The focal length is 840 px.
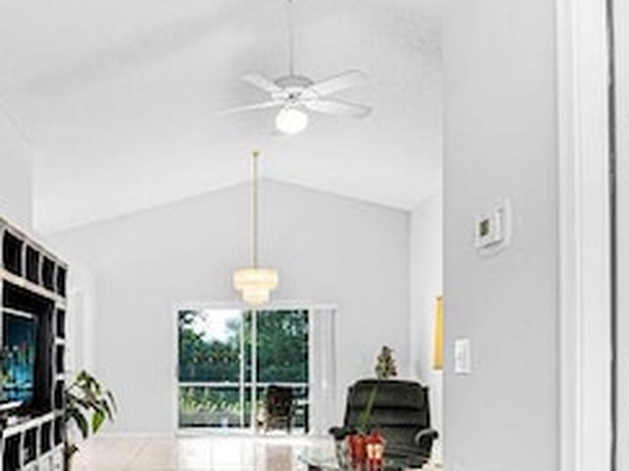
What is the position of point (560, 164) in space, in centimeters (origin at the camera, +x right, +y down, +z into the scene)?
(54, -15, 206)

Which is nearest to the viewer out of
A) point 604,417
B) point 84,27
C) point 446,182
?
point 604,417

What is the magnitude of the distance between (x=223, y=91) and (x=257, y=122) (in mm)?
1178

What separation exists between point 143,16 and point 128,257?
20.2ft

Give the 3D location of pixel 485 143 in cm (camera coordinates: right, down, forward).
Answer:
(47, -25, 257)

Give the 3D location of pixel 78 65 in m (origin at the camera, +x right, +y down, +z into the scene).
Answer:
(-1.63, -1.15, 5.76)

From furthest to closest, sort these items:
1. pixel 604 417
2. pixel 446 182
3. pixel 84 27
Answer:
pixel 84 27
pixel 446 182
pixel 604 417

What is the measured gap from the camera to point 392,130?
8.48 metres

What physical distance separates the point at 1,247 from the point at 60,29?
1379 millimetres

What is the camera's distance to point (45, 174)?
8.20 metres

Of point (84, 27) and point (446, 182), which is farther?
point (84, 27)

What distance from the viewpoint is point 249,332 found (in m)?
11.2

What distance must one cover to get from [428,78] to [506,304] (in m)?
4.88

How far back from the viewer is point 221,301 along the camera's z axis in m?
11.1

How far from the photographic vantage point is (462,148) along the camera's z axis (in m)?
2.79

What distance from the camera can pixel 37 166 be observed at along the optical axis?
26.0 ft

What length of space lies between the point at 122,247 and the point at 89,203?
4.40 feet

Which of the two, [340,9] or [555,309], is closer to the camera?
[555,309]

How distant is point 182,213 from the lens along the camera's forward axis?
11228mm

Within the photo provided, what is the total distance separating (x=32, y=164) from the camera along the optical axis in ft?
24.4

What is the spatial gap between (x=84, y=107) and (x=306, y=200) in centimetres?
523

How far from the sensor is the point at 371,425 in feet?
22.4
